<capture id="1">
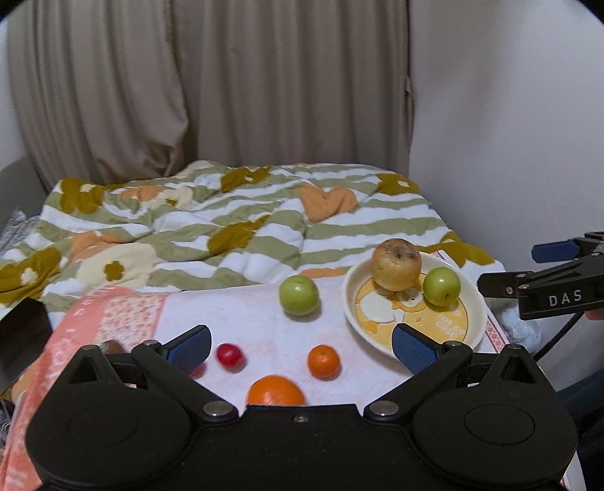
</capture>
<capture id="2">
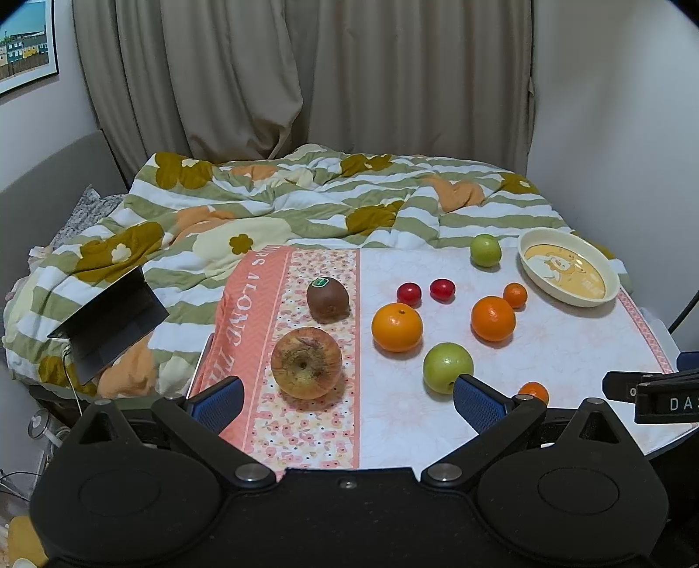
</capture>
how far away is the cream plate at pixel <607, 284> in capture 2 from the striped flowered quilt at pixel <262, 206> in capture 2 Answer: 98.5 centimeters.
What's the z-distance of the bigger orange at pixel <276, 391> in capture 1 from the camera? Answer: 24.1 centimeters.
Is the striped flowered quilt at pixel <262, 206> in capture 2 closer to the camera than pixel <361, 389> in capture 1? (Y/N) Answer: N.
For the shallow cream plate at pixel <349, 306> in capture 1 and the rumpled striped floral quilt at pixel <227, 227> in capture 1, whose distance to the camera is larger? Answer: The rumpled striped floral quilt.
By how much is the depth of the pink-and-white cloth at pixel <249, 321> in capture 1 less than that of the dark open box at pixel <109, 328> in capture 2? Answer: 32.3 centimeters.
